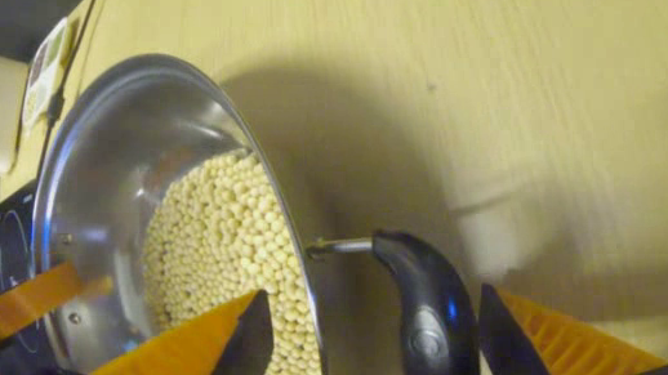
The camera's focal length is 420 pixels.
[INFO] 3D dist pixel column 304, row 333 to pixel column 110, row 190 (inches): 7.3
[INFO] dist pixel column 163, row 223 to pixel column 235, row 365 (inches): 7.9
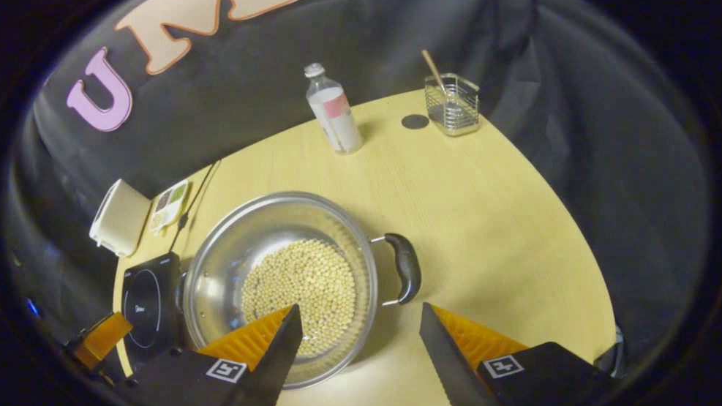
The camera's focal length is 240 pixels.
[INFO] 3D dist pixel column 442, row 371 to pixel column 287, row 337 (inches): 3.3
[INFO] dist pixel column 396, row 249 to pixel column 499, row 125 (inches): 27.2
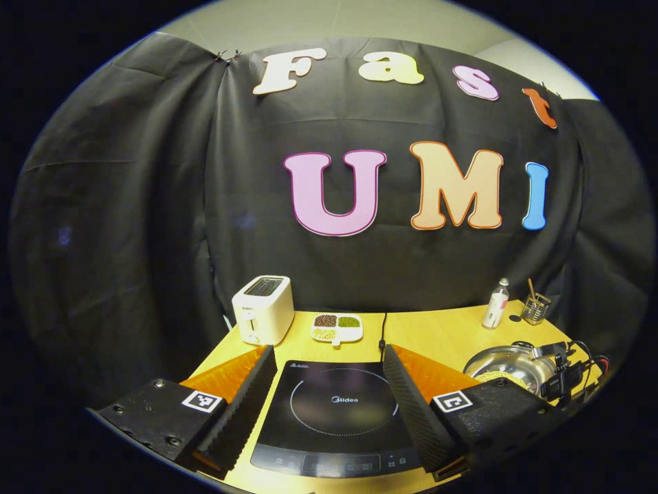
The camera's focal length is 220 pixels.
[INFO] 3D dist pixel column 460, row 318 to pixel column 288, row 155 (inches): 32.6
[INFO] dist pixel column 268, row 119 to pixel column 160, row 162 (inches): 15.2
